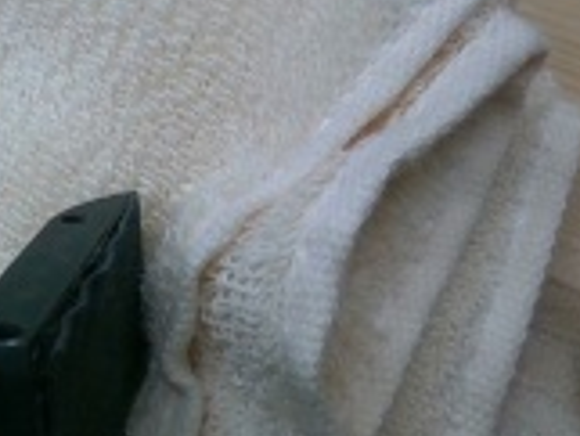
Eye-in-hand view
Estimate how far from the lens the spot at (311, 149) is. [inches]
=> It's 3.2 inches away.
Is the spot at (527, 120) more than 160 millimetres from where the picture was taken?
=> nope
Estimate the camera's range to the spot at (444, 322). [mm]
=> The spot at (444, 322) sits about 97 millimetres away.
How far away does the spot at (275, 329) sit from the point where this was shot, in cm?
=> It's roughly 7.6 centimetres from the lens.
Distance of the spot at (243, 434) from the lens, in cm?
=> It's about 7.6 centimetres away.
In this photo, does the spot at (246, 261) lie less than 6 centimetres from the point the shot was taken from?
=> nope
